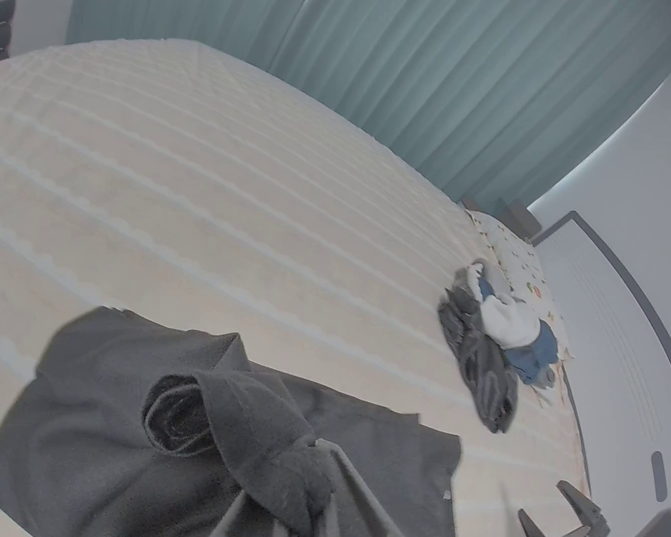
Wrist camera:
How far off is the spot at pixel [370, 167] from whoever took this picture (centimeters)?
Close to 77 cm.
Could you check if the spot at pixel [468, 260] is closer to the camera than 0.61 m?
no
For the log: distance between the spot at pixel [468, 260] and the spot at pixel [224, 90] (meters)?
Straight line: 0.83 m.
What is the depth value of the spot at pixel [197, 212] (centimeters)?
Estimated at 28 cm.
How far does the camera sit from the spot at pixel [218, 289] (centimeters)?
Around 23 cm.
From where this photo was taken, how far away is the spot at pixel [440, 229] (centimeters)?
79 cm from the camera.
